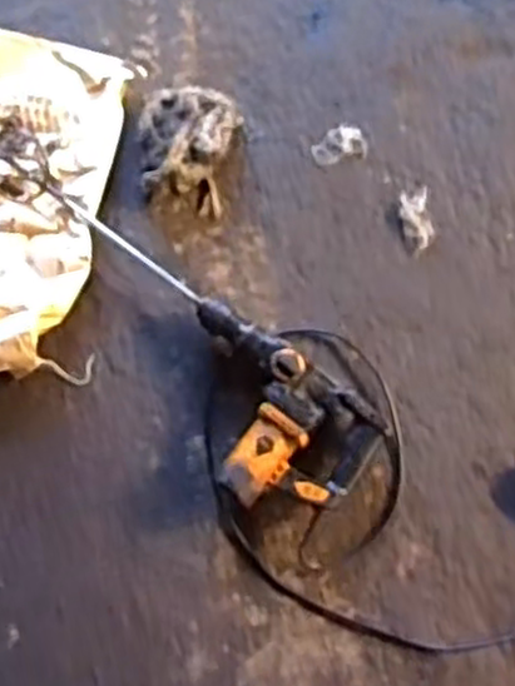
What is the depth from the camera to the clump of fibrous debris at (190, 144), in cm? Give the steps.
Edge pixels: (200, 85), (200, 216)
Physical size parallel to the image plane: about 22.8 cm
Apparent size = 216 - 85 = 131 px
Focal length: about 910 px
Distance = focal length * physical size / apparent size = 910 * 22.8 / 131 = 158.4 cm
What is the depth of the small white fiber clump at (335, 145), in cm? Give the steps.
Edge pixels: (310, 151), (366, 138)
Physical size parallel to the image plane: about 10.2 cm
Apparent size = sqrt((366 - 310)^2 + (151 - 138)^2) = 57 px
Distance = focal length * physical size / apparent size = 910 * 10.2 / 57 = 162.8 cm
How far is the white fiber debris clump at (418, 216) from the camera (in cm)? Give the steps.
Edge pixels: (406, 191), (417, 254)
Physical size parallel to the image plane: about 11.1 cm
Apparent size = sqrt((417 - 406)^2 + (254 - 191)^2) = 64 px
Distance = focal length * physical size / apparent size = 910 * 11.1 / 64 = 157.8 cm
